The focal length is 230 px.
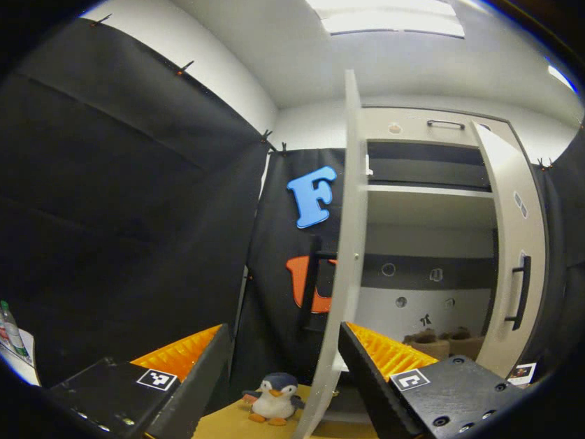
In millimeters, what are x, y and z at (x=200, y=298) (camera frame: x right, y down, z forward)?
(-377, 364, 806)

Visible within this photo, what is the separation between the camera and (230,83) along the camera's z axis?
5.360 ft

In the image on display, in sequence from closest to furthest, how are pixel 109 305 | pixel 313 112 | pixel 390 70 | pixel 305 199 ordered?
pixel 109 305
pixel 305 199
pixel 390 70
pixel 313 112

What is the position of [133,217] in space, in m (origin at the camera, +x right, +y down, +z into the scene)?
(-0.500, -0.011, 0.577)

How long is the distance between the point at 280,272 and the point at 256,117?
1.803 meters

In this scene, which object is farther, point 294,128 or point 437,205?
point 294,128

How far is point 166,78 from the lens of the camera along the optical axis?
0.601 metres

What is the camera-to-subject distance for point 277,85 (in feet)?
6.959

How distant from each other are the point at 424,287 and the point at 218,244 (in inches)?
32.86

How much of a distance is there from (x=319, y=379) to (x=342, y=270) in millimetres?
132

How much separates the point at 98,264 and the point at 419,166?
3.415 ft

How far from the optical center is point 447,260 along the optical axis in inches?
24.13

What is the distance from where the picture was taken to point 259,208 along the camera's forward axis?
1.189 meters

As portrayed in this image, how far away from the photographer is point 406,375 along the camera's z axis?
6.4cm

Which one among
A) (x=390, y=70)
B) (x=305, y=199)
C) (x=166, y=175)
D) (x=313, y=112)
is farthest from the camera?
(x=313, y=112)

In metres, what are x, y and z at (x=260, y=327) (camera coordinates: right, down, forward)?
(-0.150, 0.580, 0.937)

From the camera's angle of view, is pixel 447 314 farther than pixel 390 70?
No

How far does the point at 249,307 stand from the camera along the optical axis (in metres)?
0.995

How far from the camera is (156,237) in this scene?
0.654m

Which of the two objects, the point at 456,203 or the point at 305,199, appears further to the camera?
the point at 305,199

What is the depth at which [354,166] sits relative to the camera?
9.63 inches

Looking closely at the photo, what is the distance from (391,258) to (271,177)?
839 mm

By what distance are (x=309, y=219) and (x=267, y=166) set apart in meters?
0.473
